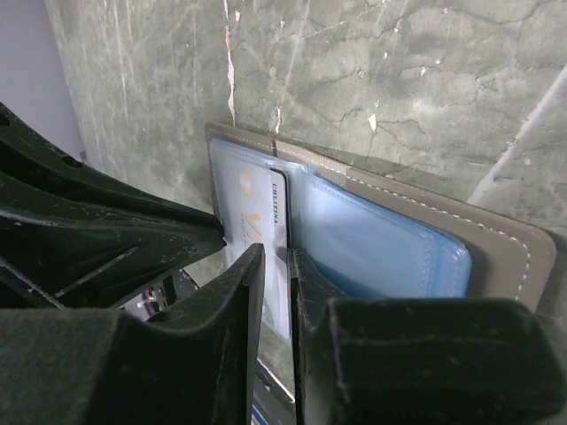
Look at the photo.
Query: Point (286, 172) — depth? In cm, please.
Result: 13.8
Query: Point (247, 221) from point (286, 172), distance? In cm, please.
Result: 4.0
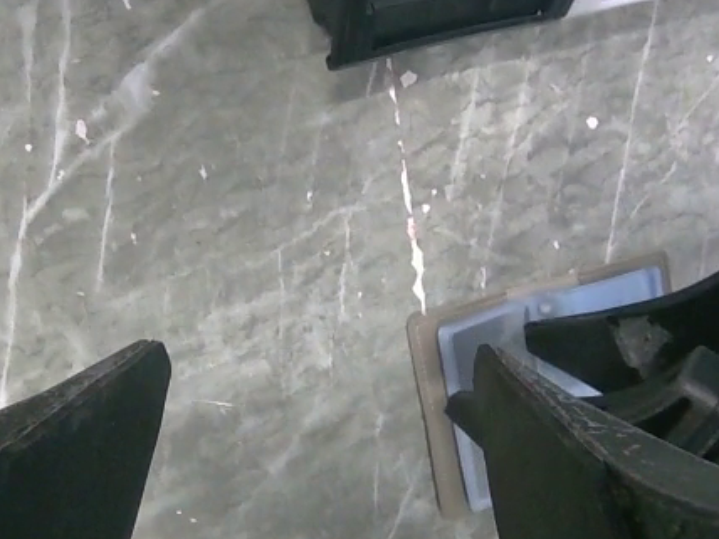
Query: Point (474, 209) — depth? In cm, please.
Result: 32.5
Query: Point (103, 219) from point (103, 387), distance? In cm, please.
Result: 15.4
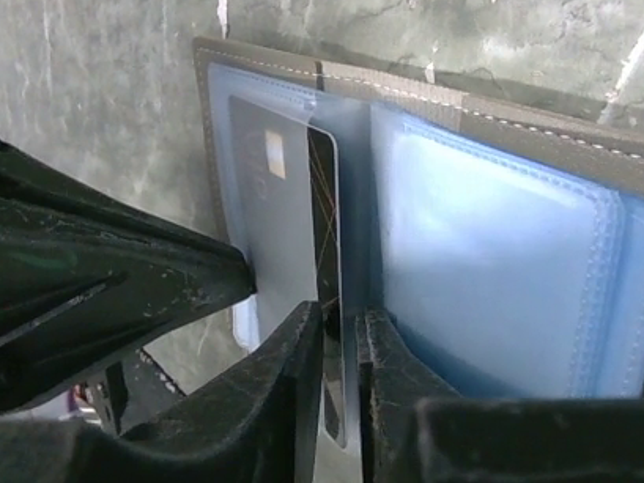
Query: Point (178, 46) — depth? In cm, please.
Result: 21.0
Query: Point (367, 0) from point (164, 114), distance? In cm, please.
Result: 12.0
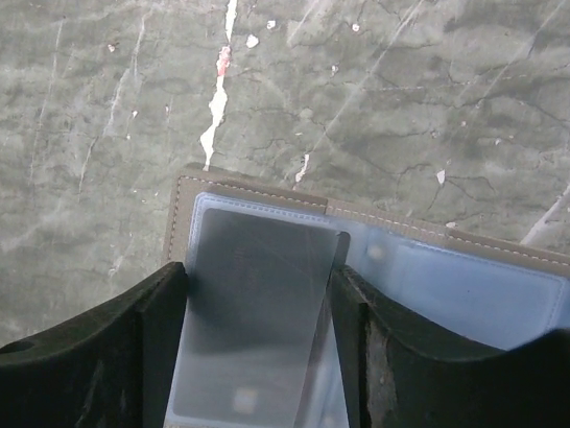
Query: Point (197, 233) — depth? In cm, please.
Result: 15.0
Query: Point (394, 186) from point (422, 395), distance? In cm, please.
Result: 9.6
